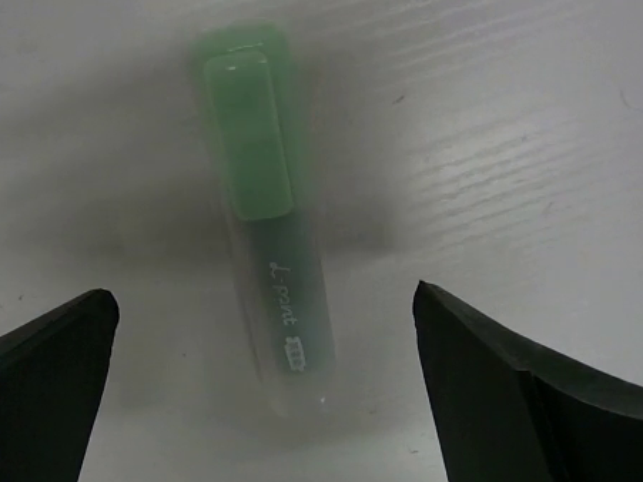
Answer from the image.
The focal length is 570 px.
Relative to the camera, the point at [602, 441] sits at a depth of 6.5 centimeters.
Measured from the camera, the point at [104, 198] is 15.4 centimeters away.
From the lens, the point at [283, 107] is about 14.3 centimeters away.
Seen from the camera, the pale green marker at [268, 224] lies at a depth of 15.0 centimeters.
The distance from the camera to the point at [264, 301] is 16.3 centimeters.
The distance between the lens and the point at [264, 178] is 14.4 centimeters.
